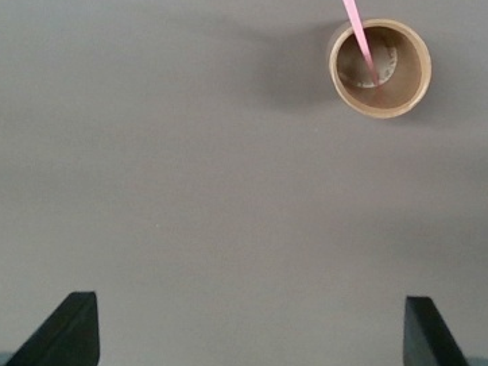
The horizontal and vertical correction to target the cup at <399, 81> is 0.119m right and 0.054m up.
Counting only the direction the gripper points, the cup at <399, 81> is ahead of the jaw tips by 0.345m.
